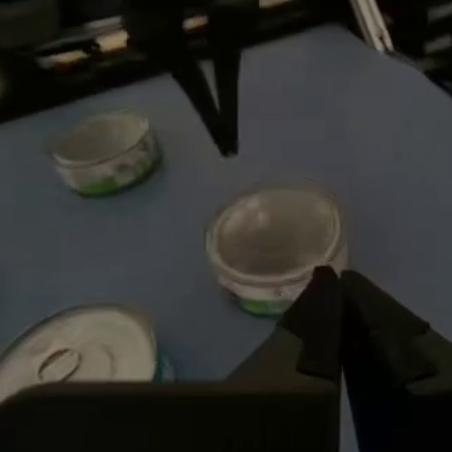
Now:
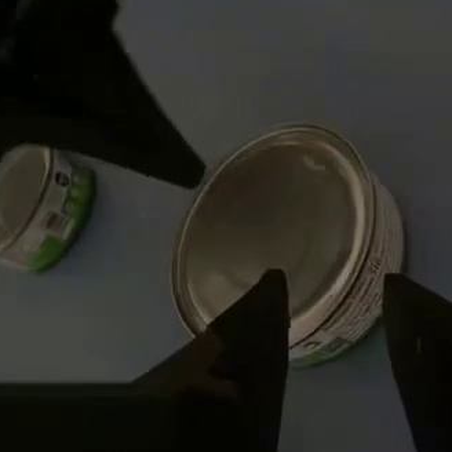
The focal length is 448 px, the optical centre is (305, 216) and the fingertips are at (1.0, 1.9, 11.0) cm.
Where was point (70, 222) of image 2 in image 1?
[131, 177]
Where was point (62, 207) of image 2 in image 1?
[134, 164]
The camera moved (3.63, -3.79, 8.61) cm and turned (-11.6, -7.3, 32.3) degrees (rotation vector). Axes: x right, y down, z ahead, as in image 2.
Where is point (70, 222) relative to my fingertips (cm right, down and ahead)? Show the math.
Match in image 1: (131, 177)
Lens distortion: small
With the camera's turn undone = (131, 177) rotated by (11.6, 7.3, -32.3) degrees = (170, 174)
Disparity in x = 170 − 70 = 100 px
Pixels from centre = 170 − 305 = -135 px
Depth = (focal length × move right − pixels from centre × move ahead) / disparity = (448 × 3.63 − (-135) × 8.61) / 100 = (1626.24 − (-1162.35)) / 100 = 2788.59 / 100 = 27.9 cm
Right of the camera ≈ -14.8 cm
Down from the camera ≈ 0.4 cm
From the fingertips = (right, down, depth) − fingertips = (-14.8, 0.4, 27.9) − (1.0, 1.9, 11.0) = (-15.8, -1.5, 16.9) cm
Between the fingers? no
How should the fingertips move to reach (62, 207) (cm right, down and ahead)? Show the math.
Match in image 1: (134, 164)
Lens distortion: small
With the camera's turn undone = (134, 164) rotated by (11.6, 7.3, -32.3) degrees = (165, 162)
Disparity in x = 165 − 62 = 103 px
Pixels from centre = 165 − 305 = -140 px
Depth = (focal length × move right − pixels from centre × move ahead) / disparity = (448 × 3.63 − (-140) × 8.61) / 103 = (1626.24 − (-1205.4)) / 103 = 2831.64 / 103 = 27.5 cm
Right of the camera = (x − centre x) × depth / focal length = (62 − 305) × 27.5 / 448 = -14.9 cm
Down from the camera = (y − centre y) × depth / focal length = (207 − 216) × 27.5 / 448 = -0.6 cm
From the fingertips = (right, down, depth) − fingertips = (-14.9, -0.6, 27.5) − (1.0, 1.9, 11.0) = (-15.9, -2.5, 16.5) cm
Between the fingers? no
